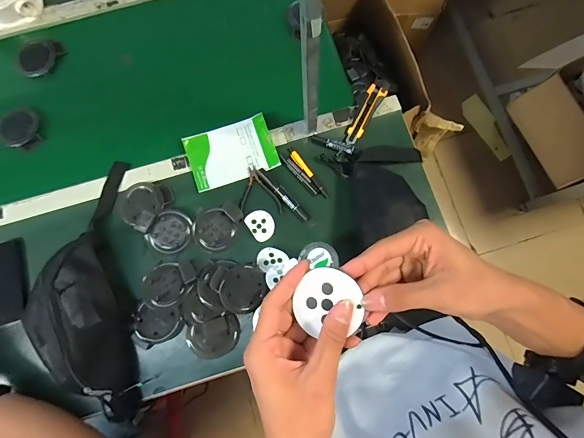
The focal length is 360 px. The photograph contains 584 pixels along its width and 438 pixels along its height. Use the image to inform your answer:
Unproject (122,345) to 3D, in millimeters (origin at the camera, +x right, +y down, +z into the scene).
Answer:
(-303, 224, 671)

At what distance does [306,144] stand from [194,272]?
335 millimetres

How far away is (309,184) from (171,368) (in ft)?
1.398

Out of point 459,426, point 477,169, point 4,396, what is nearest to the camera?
point 459,426

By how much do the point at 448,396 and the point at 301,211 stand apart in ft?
1.340

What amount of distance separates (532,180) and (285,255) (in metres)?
1.202

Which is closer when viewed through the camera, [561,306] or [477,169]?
[561,306]

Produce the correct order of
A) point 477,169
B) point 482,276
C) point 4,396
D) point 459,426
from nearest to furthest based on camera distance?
1. point 482,276
2. point 459,426
3. point 4,396
4. point 477,169

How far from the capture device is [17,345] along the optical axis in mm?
715

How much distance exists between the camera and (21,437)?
62.6cm

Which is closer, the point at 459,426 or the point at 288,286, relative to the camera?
the point at 288,286

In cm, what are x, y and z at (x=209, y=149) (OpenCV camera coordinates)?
(-17.0, -14.6, 74.1)

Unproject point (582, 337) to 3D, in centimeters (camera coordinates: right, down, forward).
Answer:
(26.7, 10.9, 32.1)

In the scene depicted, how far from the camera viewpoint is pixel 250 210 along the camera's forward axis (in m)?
0.725

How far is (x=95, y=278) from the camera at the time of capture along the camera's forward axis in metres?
0.671

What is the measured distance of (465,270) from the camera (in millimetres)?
291

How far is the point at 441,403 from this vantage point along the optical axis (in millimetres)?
385

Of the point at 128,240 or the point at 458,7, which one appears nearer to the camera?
the point at 128,240

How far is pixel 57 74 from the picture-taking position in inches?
31.43

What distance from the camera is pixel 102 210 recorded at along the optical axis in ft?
2.409

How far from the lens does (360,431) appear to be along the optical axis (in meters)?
0.417

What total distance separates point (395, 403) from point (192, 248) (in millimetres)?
458

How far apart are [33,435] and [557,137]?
1.530 meters
